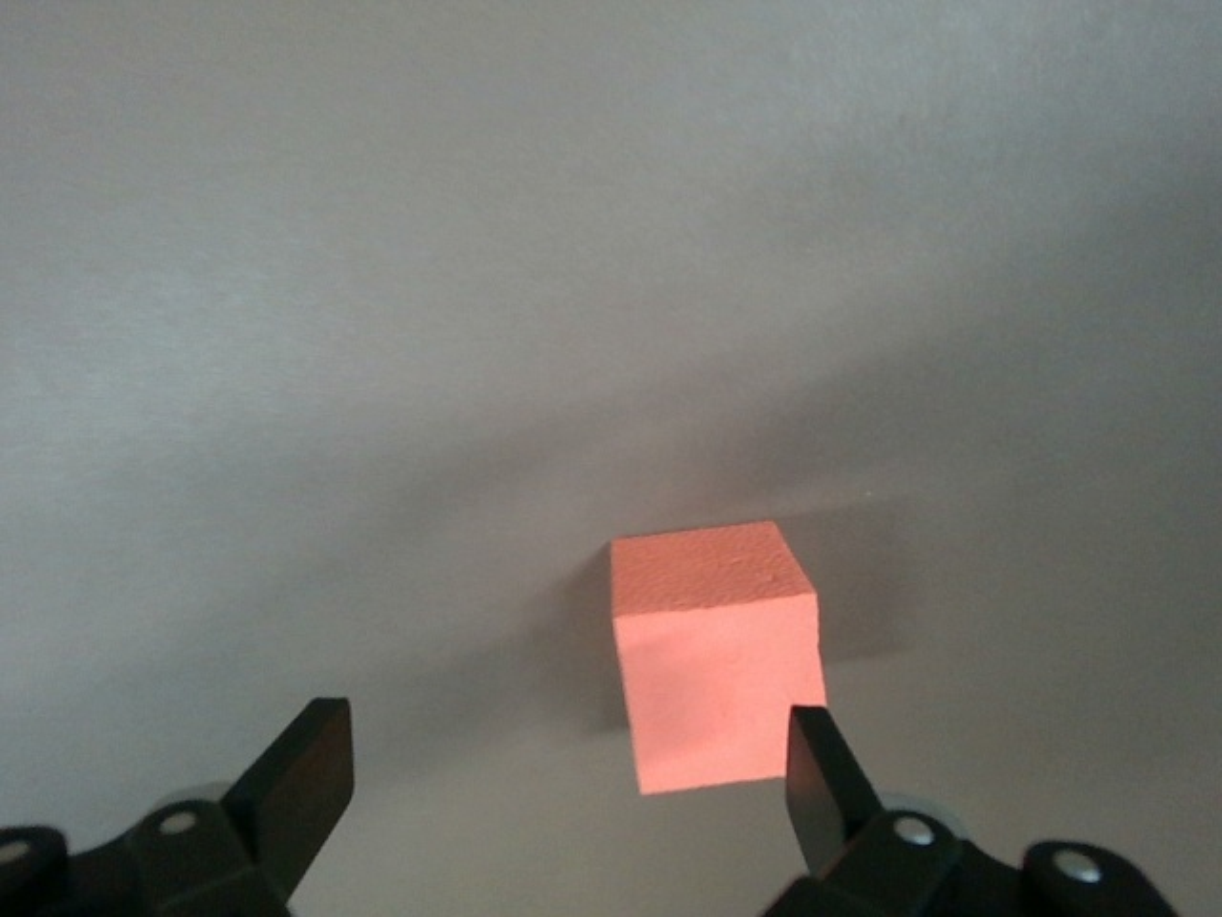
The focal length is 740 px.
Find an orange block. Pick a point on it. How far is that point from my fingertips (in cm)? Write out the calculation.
Where the fingertips would meet: pixel (570, 746), depth ~ 16.4 cm
Orange block: pixel (715, 606), depth ~ 20.9 cm
Forward = object depth - fingertip depth = 20.9 - 16.4 = 4.5 cm
Right of the fingertips ~ 3.8 cm
Down from the fingertips ~ -2.3 cm
Straight-line distance = sqrt(forward**2 + right**2 + down**2) = sqrt(4.5**2 + 3.8**2 + (-2.3)**2) = 6.3 cm
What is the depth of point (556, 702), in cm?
28.4
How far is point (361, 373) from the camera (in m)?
0.249
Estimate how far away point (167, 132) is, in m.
0.228
